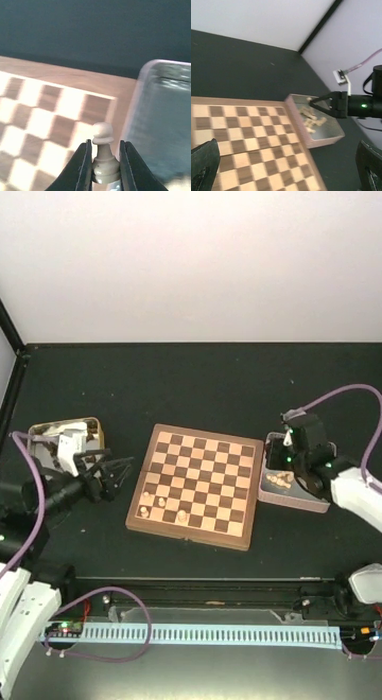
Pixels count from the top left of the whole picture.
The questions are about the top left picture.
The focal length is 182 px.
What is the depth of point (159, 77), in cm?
18.6
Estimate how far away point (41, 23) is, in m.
0.285
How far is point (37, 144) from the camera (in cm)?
19.7
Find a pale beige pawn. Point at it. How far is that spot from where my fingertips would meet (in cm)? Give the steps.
Where the fingertips would meet: pixel (105, 152), depth: about 9.6 cm
Pale beige pawn: pixel (104, 151), depth: about 8.8 cm
Ahead = object depth - fingertip depth = 8.8 - 9.6 = -0.8 cm
Right of the fingertips: about -0.1 cm
Down from the fingertips: about -0.3 cm
Distance = sqrt(ahead^2 + right^2 + down^2) = sqrt((-0.8)^2 + (-0.1)^2 + (-0.3)^2) = 0.9 cm
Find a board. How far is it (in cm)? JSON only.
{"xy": [23, 117], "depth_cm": 21.6}
